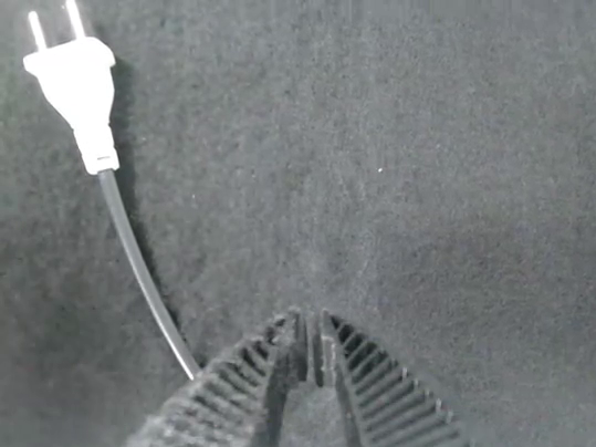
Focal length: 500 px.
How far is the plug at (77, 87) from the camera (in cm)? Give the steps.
True span ≈ 2.1 cm
Endpoints: (51, 104), (109, 68)
Span in the image = sqrt((109 - 51)^2 + (104 - 68)^2) = 68 px
Depth = focal length * true span / span in the image = 500 * 2.1 / 68 = 15.4 cm
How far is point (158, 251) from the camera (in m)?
0.163
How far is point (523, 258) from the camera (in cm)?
15.5
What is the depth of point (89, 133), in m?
0.156
